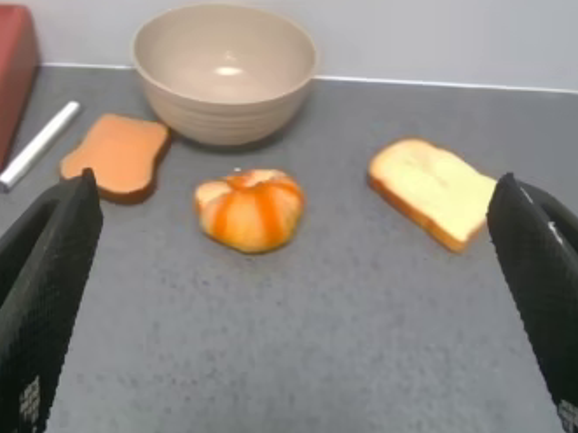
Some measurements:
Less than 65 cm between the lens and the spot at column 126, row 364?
Yes
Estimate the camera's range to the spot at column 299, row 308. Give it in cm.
49.8
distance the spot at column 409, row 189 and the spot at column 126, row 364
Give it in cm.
32.5
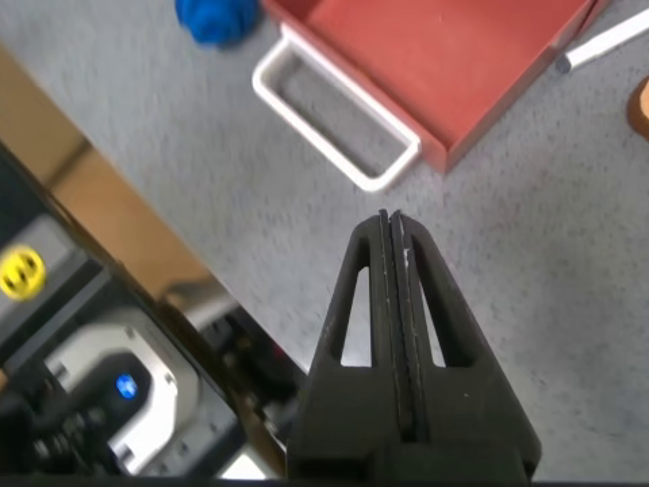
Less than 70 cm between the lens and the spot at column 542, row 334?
Yes
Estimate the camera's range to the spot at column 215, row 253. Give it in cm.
39.3
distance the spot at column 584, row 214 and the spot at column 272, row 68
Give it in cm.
28.0
